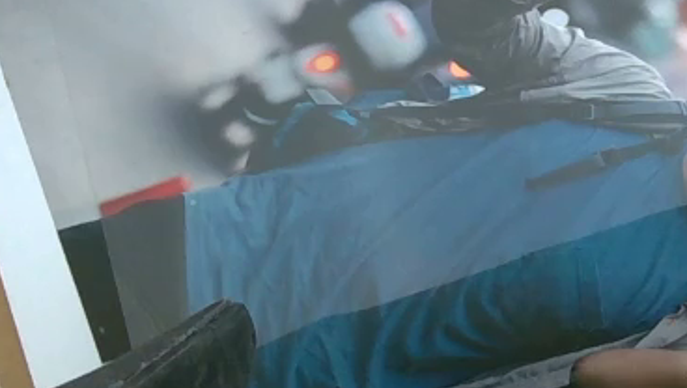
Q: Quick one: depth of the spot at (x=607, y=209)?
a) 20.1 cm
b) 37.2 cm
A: a
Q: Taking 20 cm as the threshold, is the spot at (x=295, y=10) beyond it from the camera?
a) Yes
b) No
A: a
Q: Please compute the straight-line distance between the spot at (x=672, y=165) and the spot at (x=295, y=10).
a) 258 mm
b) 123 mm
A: b
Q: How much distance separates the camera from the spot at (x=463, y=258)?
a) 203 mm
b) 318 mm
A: a
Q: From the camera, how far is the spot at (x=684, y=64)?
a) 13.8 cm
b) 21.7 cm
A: b
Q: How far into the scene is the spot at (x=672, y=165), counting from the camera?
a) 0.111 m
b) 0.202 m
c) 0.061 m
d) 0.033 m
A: b
